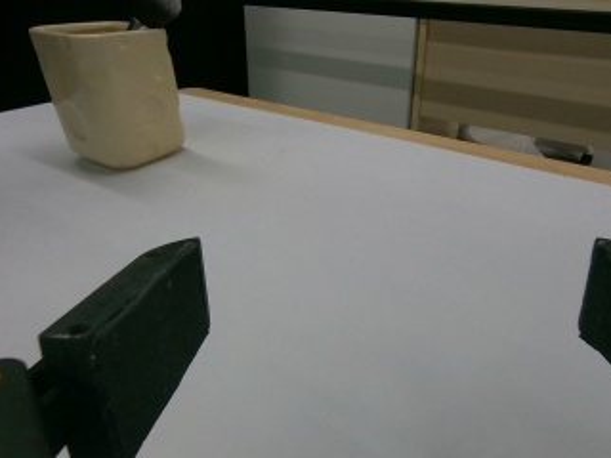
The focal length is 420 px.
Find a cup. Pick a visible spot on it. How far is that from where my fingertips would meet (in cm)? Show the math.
Where the fingertips would meet: at (388, 260), depth: about 11.2 cm
Cup: at (109, 90), depth: about 32.8 cm
Forward = object depth - fingertip depth = 32.8 - 11.2 = 21.6 cm
Right of the fingertips: about -20.5 cm
Down from the fingertips: about -11.9 cm
Distance = sqrt(forward^2 + right^2 + down^2) = sqrt(21.6^2 + (-20.5)^2 + (-11.9)^2) = 32.1 cm
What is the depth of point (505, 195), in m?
0.35
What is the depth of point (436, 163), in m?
0.40
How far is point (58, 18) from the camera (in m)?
0.93
